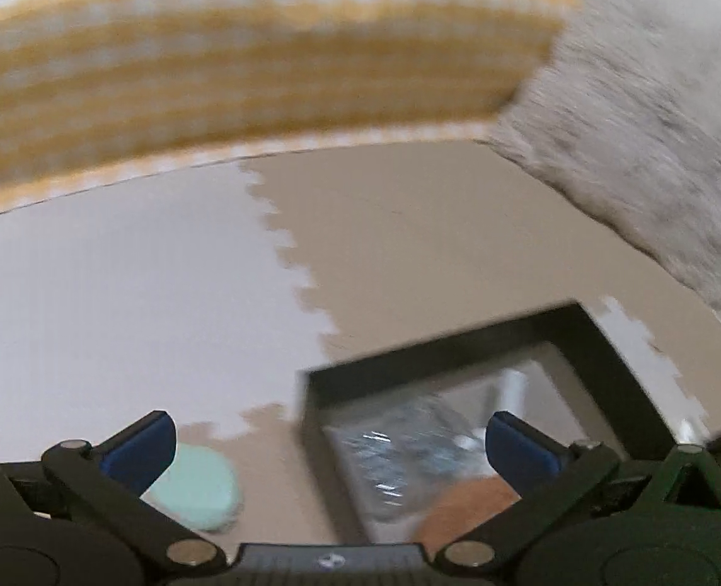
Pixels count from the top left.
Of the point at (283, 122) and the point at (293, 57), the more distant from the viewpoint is the point at (283, 122).
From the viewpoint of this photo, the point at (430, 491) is 247 mm away.
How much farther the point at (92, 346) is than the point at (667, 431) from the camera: 55 mm.
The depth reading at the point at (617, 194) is 462 mm.
